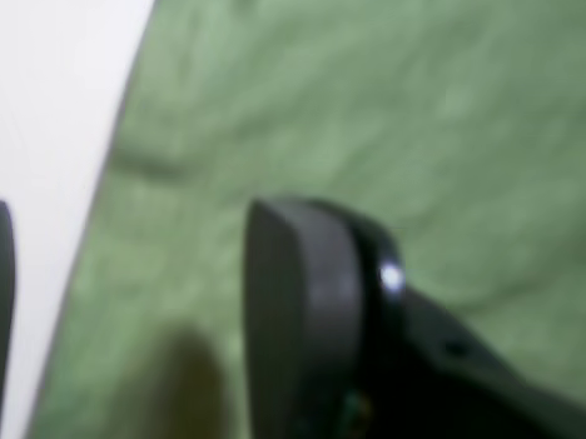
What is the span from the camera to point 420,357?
8.3 cm

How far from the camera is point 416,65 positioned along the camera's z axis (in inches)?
6.42

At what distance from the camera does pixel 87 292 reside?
13.4 centimetres

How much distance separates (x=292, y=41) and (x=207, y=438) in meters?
0.088

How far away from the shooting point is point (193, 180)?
145mm

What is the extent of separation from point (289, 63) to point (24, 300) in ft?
0.253

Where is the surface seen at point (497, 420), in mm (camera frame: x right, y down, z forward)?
(20, 20, 72)

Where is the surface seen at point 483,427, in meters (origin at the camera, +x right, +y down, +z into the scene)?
(0.019, 0.021, 0.074)

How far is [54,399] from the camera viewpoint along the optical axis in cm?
12.8

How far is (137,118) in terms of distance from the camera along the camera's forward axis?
145mm

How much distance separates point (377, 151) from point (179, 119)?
4.3 cm

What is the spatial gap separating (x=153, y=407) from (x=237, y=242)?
1.52 inches

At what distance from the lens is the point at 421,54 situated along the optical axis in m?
0.164

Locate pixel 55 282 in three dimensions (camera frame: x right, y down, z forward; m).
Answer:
(-0.049, 0.013, 0.133)

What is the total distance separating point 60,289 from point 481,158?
0.095m

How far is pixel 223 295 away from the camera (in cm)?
14.1

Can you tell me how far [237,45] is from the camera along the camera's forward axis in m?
0.154

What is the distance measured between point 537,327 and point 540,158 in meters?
0.037
